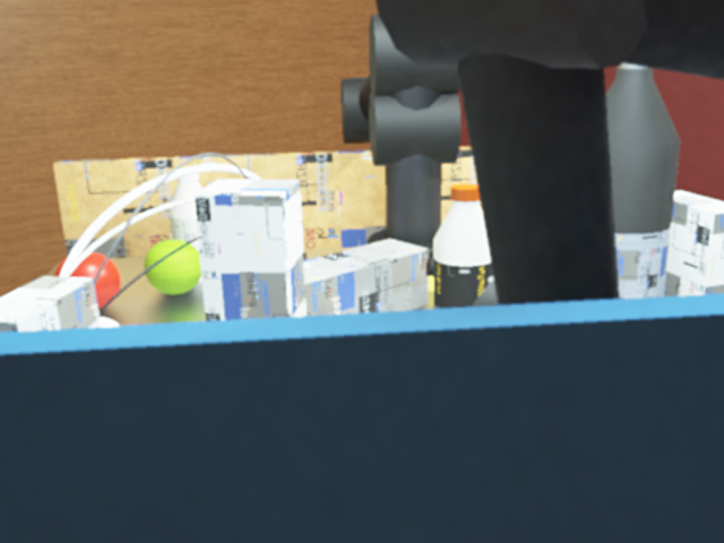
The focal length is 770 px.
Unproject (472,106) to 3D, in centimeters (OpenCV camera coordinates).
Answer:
(4.2, -6.2, 29.2)

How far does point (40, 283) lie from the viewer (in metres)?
0.524

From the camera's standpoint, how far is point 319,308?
0.854 meters

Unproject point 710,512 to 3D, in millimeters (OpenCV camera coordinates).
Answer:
(132, 91, 286)

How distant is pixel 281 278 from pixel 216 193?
88 mm

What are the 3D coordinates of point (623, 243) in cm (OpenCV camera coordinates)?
(23.4, -2.4, 68.4)

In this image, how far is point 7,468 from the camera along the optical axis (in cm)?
25.5

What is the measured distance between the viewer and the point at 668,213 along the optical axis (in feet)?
2.254

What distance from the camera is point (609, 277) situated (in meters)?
0.323

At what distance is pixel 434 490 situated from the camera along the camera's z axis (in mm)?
273

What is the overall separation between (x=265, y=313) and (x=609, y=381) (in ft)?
1.399

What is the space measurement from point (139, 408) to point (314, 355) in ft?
0.198

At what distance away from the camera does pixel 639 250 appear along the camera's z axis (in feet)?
2.245

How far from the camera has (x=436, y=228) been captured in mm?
1130

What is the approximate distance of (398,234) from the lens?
1126mm
